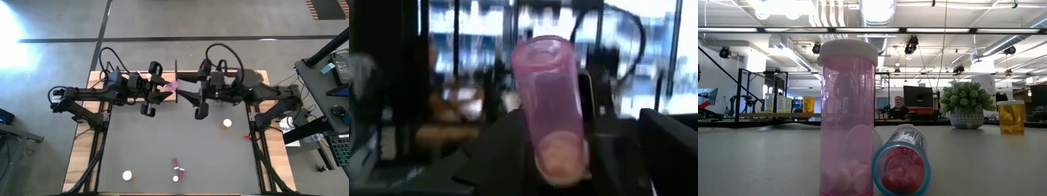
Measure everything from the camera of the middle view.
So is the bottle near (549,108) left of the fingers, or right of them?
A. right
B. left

B

